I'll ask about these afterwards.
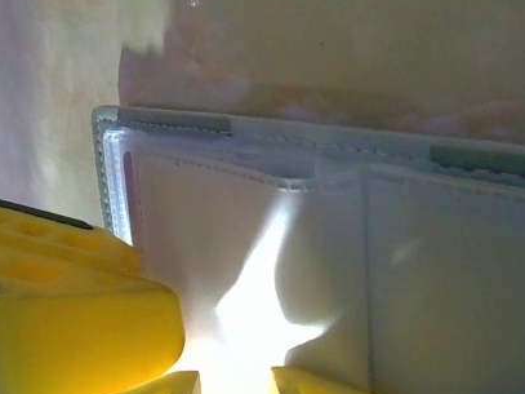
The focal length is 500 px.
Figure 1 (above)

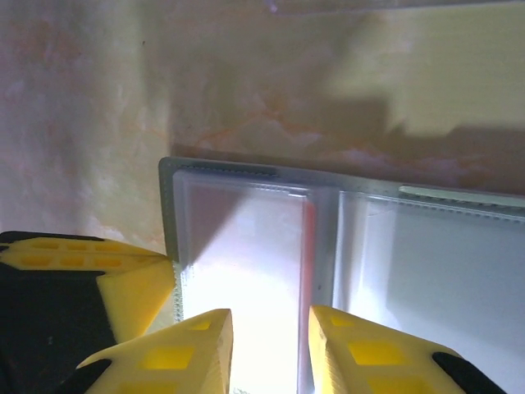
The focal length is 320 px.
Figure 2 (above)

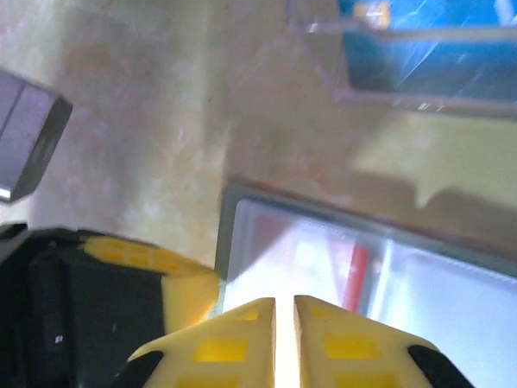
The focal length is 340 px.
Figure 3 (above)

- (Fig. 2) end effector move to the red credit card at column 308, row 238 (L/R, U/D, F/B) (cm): right 1.3, then up 1.4, then forward 2.3
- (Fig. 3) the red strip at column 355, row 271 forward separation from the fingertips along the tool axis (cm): 3.8
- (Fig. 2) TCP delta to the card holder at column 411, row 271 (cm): right 4.3, then up 1.1, then forward 0.9
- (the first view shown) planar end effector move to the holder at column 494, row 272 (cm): right 3.1, then up 3.8
